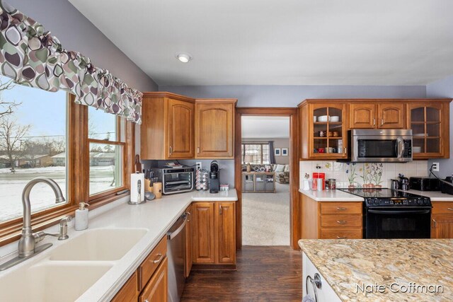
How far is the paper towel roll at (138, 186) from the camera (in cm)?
220.1
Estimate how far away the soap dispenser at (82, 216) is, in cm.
148.0
